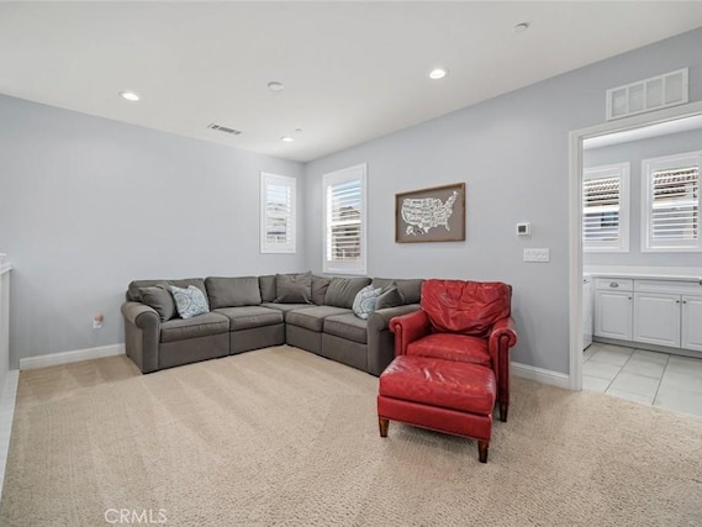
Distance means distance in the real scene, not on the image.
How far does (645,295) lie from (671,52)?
285 centimetres

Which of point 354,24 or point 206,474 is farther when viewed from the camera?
point 354,24

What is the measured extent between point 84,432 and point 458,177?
13.0 ft

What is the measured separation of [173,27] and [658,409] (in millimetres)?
4644

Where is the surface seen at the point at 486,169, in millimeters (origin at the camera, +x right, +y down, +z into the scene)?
(1445, -995, 3542)

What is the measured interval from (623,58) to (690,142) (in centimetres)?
251

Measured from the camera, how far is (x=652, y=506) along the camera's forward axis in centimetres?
158

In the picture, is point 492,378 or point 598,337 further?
point 598,337

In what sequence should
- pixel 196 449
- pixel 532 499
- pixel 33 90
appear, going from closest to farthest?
pixel 532 499 → pixel 196 449 → pixel 33 90

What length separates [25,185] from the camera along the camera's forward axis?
368 cm

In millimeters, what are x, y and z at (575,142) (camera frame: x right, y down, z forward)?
(1990, -1070, 2922)

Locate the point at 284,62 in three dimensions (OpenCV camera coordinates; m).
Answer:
(-0.55, -1.69, 2.88)

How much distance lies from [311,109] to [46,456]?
11.8 ft

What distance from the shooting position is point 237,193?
5185mm

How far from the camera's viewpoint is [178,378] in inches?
133

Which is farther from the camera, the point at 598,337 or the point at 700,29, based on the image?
the point at 598,337

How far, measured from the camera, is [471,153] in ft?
12.0

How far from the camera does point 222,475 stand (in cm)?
189

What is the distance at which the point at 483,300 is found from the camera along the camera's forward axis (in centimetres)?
304

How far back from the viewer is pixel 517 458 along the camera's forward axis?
77.5 inches

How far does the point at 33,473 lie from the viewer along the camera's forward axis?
1922mm

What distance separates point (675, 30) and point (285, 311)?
4.59 meters

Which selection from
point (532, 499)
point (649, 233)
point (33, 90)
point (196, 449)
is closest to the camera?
point (532, 499)
